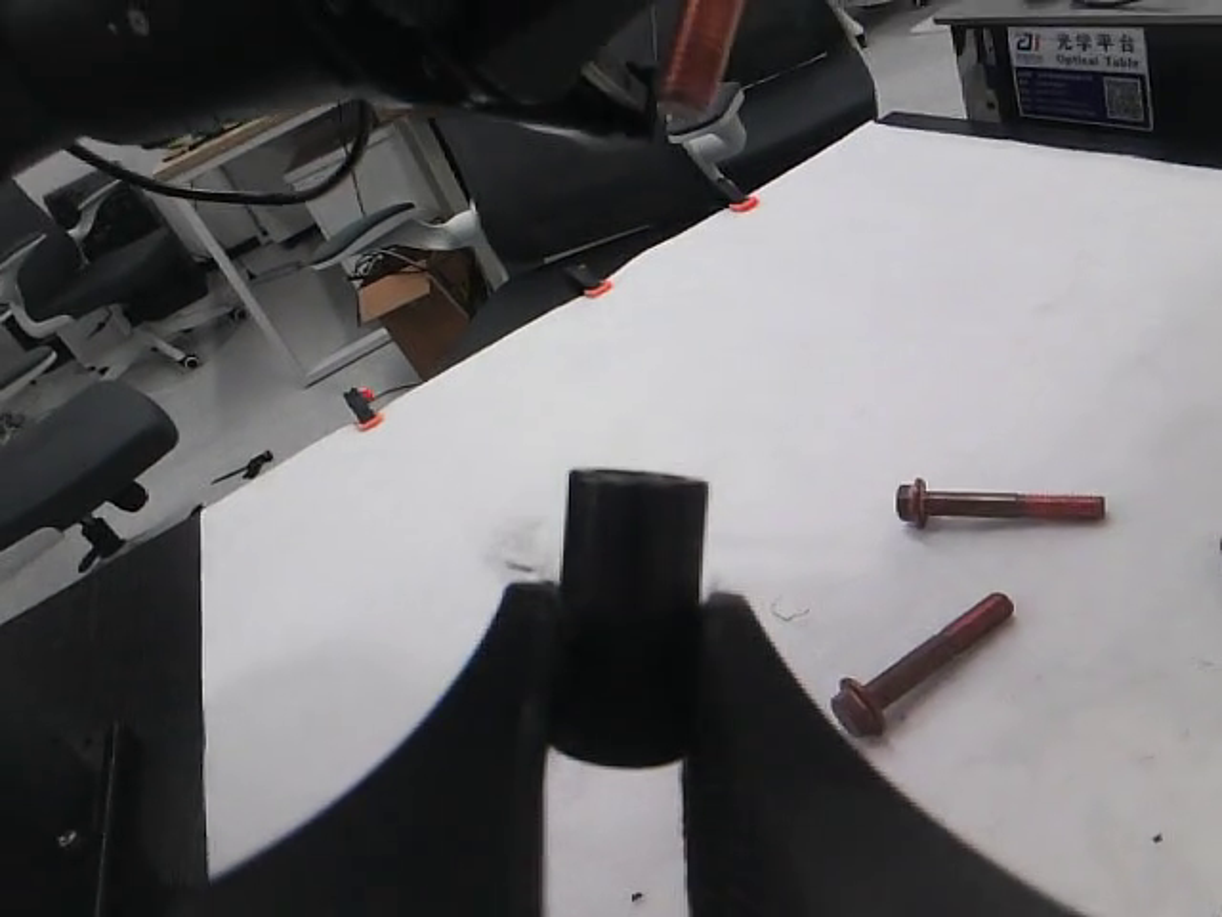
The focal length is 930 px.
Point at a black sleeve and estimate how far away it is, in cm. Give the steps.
Location: (634, 545)
Opposite edges: (615, 767), (643, 472)
Size in pixels = √((643 − 615)² + (767 − 472)²) = 296 px
Actual size ≈ 3.4 cm
Distance from the camera = focal length × actual size ÷ size in pixels = 930 × 3.4 ÷ 296 = 10.7 cm
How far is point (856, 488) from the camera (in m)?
0.419
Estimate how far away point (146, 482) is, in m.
2.608
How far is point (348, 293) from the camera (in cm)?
334.3
